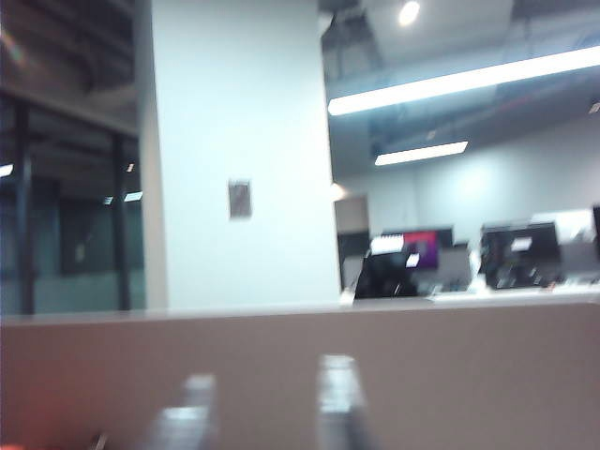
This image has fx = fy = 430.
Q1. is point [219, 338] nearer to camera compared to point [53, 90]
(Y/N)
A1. Y.

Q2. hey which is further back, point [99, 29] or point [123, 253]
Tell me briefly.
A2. The farther one is point [123, 253].

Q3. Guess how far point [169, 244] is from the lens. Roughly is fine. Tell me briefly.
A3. It's about 1.9 m away.

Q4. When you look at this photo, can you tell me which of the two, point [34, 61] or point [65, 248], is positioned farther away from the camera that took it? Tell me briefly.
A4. It's point [65, 248].

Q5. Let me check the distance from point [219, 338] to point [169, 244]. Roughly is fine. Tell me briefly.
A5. About 1.2 m, straight-line.

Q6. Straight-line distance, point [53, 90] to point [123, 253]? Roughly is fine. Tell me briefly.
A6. Straight line: 1.4 m.

